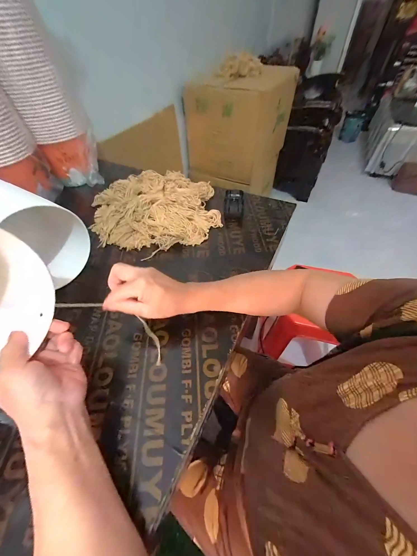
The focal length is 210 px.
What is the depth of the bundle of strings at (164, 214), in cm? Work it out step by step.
Opposite edges: (90, 225), (222, 224)
Actual span ~ 33.7 cm
Span in pixels = sqrt((222 - 90)**2 + (225 - 224)**2) = 132 px
Depth = focal length * actual span / span in pixels = 210 * 33.7 / 132 = 53.6 cm
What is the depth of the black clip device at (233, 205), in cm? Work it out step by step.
Opposite edges: (234, 190), (233, 221)
Actual span ~ 8.7 cm
Span in pixels = sqrt((234 - 233)**2 + (221 - 190)**2) = 31 px
Depth = focal length * actual span / span in pixels = 210 * 8.7 / 31 = 58.9 cm
